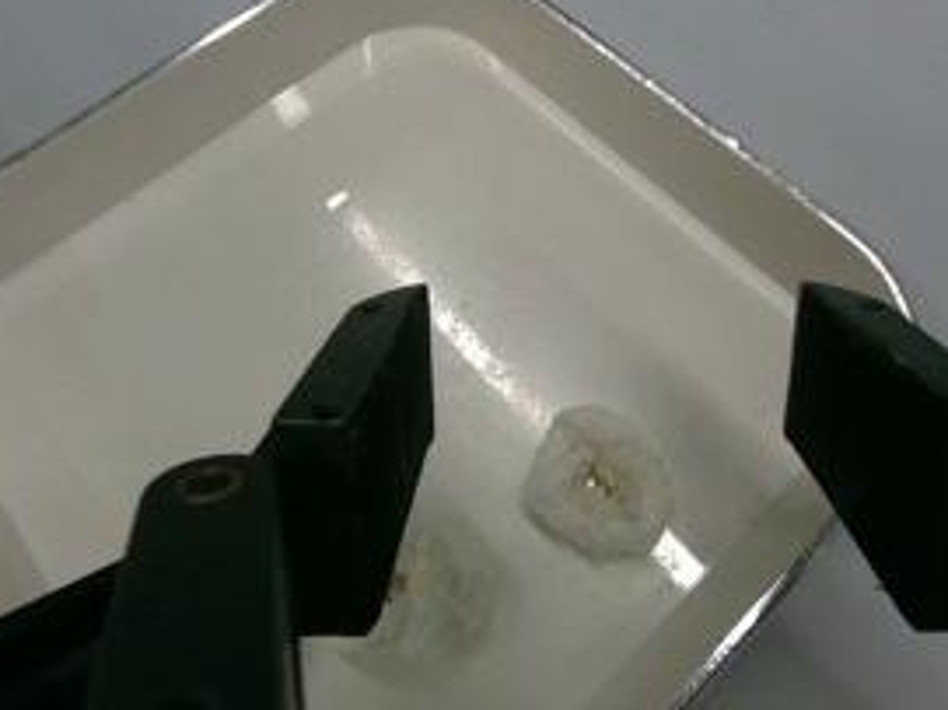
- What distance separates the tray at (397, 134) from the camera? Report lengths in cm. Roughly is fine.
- approximately 17cm
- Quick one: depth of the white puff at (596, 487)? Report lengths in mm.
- approximately 123mm
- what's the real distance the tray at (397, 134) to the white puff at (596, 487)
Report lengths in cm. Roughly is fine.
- approximately 9cm
